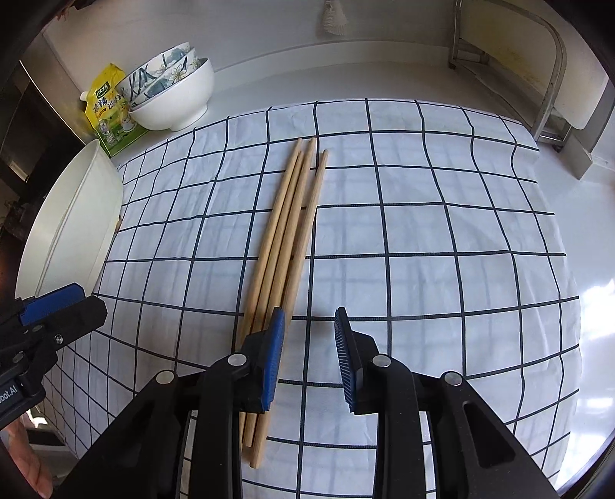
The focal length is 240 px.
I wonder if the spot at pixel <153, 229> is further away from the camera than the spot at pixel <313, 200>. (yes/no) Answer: Yes
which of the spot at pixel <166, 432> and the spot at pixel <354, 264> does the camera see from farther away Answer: The spot at pixel <354, 264>
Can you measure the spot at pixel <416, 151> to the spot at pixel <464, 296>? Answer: 0.126m
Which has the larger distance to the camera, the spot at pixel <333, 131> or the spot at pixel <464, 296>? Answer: The spot at pixel <333, 131>
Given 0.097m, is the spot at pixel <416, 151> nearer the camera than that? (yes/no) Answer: No
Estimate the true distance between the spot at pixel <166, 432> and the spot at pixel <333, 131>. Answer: 0.225m
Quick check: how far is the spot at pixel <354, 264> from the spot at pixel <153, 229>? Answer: 0.188m
